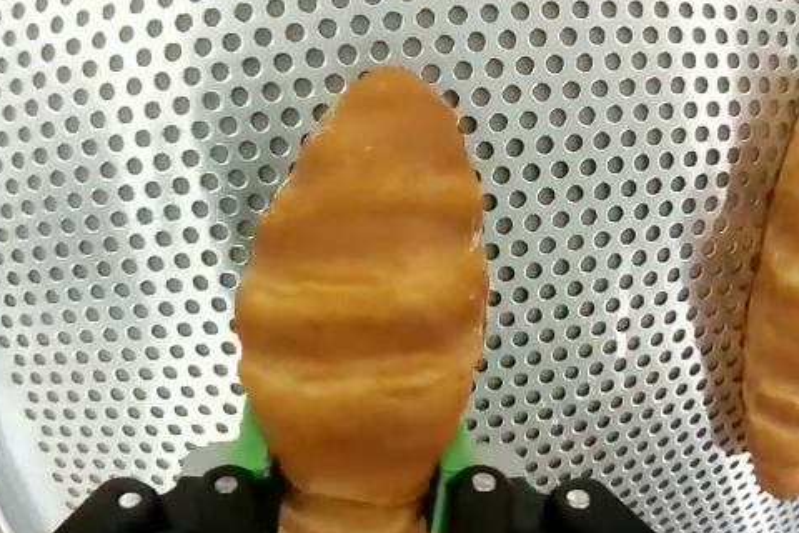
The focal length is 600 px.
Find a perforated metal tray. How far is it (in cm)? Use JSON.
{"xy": [100, 52], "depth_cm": 14.5}
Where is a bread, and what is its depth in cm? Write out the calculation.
Location: (362, 293)
Edges: (237, 303), (476, 358)
Apparent size = √((476 − 237)² + (358 − 303)²) = 245 px
Actual size ≈ 5.0 cm
Depth = focal length × actual size ÷ apparent size = 600 × 5.0 ÷ 245 = 12.2 cm
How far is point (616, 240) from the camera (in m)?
0.160
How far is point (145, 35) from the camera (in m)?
0.144
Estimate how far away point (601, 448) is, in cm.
18.2
